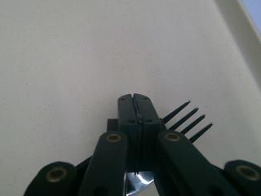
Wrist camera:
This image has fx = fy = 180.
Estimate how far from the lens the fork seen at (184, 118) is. It's 10.8 cm away.
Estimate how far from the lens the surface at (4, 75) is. It's 12.1 cm away.
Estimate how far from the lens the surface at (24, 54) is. It's 12.7 cm away.
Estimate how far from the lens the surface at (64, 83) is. It's 12.4 cm away.
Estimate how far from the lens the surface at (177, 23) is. It's 14.7 cm away.
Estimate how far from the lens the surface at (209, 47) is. It's 14.4 cm away.
